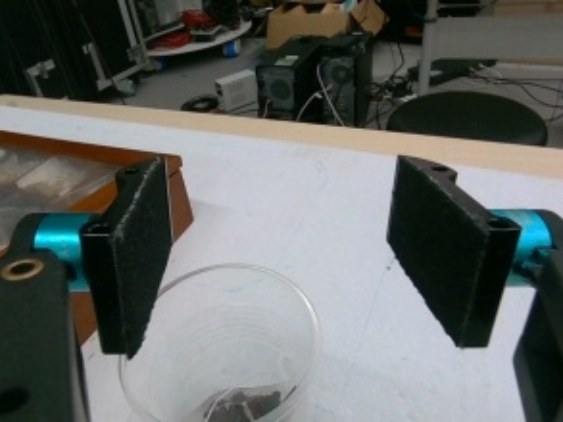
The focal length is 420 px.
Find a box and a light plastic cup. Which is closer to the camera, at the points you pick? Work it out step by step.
Box: at (306, 16), depth ≈ 234.8 cm
Light plastic cup: at (229, 350), depth ≈ 18.4 cm
Compare the depths: 18.4 < 234.8
Closer: light plastic cup
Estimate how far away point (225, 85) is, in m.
2.030
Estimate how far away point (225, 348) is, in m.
0.184
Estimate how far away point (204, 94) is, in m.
2.346
